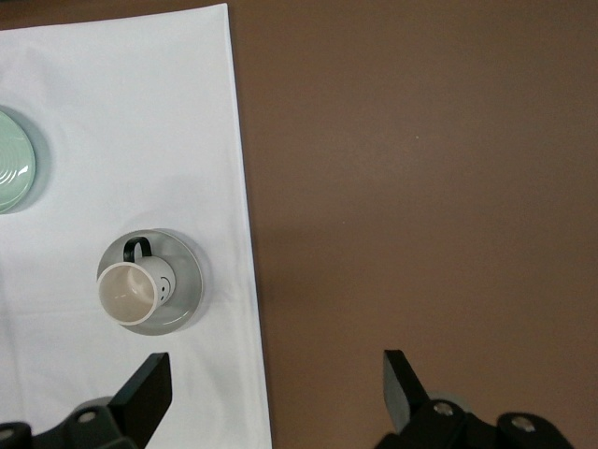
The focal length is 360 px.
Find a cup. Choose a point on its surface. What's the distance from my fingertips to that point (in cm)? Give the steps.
Where the fingertips would meet: pixel (277, 357), depth ≈ 16.4 cm
Cup: pixel (134, 287), depth ≈ 58.4 cm
Ahead = object depth - fingertip depth = 58.4 - 16.4 = 42.0 cm
Right of the fingertips ≈ -26.0 cm
Down from the fingertips ≈ 4.0 cm
Straight-line distance = √(ahead² + right² + down²) = √(42.0² + (-26.0)² + 4.0²) = 49.6 cm
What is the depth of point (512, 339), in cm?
58.7
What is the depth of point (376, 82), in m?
0.563
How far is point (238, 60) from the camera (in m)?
0.574
